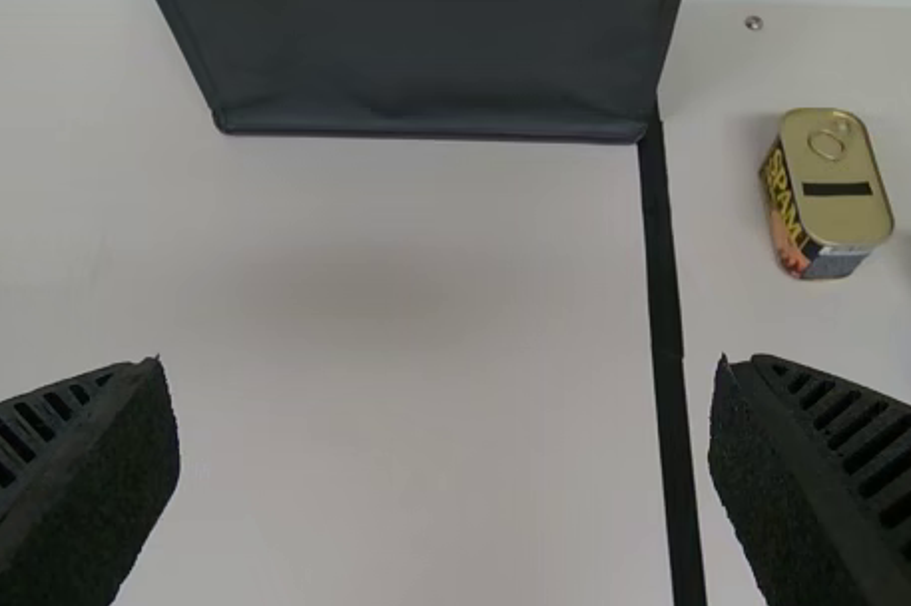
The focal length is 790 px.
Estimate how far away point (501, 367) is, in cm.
46.9
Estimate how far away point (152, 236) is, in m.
0.505
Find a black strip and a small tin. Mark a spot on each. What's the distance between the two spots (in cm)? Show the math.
Black strip: at (660, 242), depth ≈ 50.8 cm
Small tin: at (824, 186), depth ≈ 47.1 cm
Offset across the image ≈ 9.6 cm
Depth offset = 50.8 − 47.1 = 3.7 cm
Straight-line distance = √(offset across the image² + depth offset²) = √(9.6² + 3.7²) = 10.3 cm
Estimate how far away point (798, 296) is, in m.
0.492
